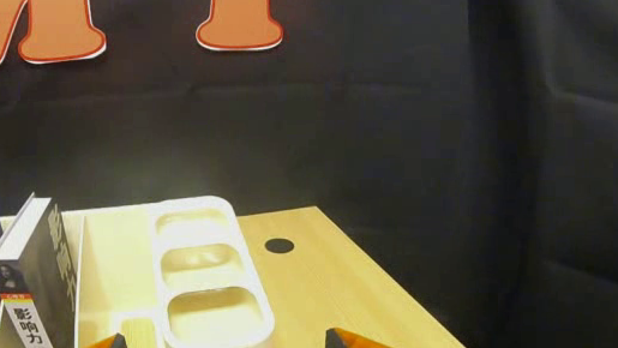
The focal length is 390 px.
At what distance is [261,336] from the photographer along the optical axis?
29.7 cm

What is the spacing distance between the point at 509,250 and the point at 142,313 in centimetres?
81.2

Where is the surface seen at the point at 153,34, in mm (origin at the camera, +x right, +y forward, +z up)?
(-236, 537, 256)

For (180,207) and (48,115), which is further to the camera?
(48,115)

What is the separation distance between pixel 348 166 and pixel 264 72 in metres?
0.294

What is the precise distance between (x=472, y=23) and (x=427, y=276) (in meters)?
0.797

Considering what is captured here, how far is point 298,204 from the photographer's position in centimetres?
81.0

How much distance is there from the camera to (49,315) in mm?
266

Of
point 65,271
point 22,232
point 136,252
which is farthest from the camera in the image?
point 136,252

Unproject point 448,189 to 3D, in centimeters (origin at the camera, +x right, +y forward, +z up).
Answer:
(37.7, 98.3, -4.3)

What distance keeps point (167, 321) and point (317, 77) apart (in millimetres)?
549

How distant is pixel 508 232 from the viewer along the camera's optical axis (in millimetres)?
832

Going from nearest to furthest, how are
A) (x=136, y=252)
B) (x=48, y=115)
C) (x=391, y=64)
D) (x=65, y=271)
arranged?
(x=65, y=271)
(x=136, y=252)
(x=48, y=115)
(x=391, y=64)

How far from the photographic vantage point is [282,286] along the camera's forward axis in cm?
54.7

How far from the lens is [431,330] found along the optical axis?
17.94 inches

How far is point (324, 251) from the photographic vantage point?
64.7 cm

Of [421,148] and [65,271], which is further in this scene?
[421,148]

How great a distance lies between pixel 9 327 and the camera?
0.826 ft

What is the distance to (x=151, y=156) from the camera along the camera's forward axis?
2.080 ft

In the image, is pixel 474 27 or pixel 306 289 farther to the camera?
pixel 474 27

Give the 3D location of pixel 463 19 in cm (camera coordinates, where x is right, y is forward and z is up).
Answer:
(38.2, 77.7, 39.2)

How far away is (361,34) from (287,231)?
445 millimetres

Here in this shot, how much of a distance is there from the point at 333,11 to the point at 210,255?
527 mm
